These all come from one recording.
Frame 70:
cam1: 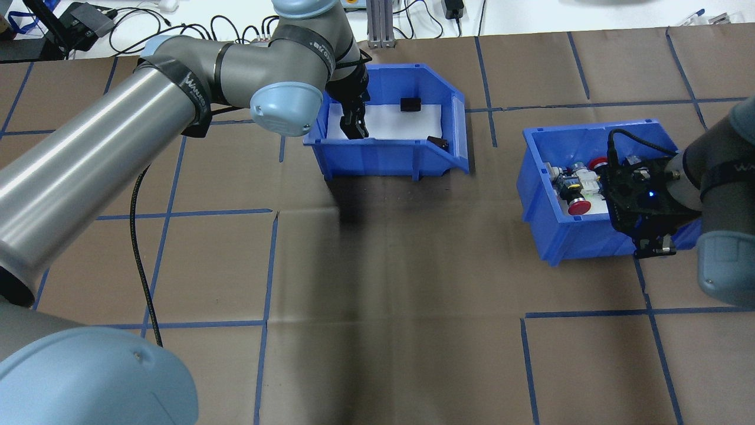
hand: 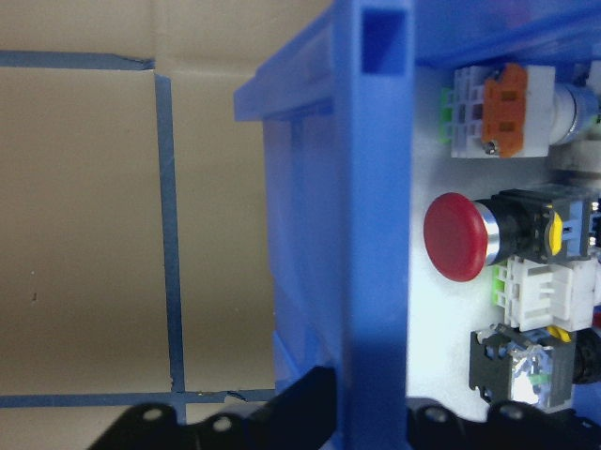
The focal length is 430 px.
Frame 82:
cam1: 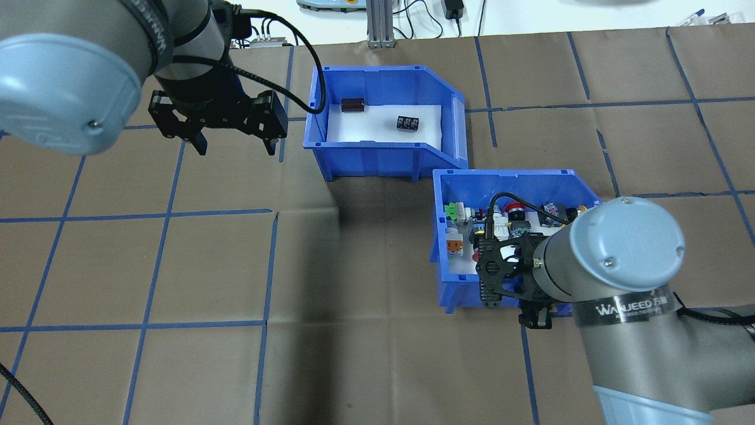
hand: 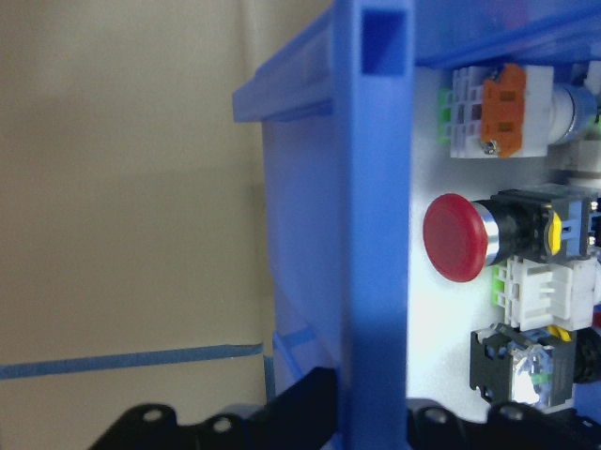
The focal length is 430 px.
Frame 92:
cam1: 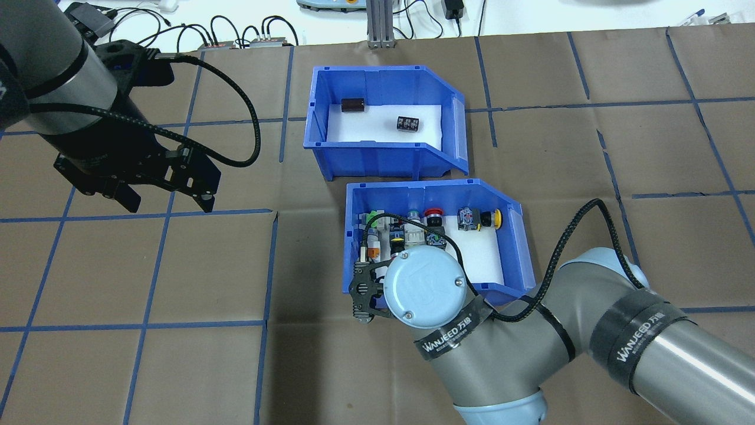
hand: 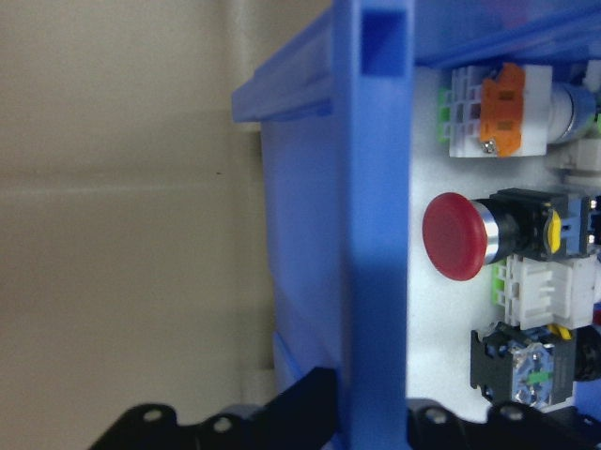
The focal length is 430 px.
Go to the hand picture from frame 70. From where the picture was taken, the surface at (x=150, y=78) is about 283 millimetres away.
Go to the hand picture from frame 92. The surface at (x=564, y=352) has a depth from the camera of 244 millimetres.
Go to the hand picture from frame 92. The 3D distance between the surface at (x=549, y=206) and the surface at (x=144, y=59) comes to 217 millimetres.
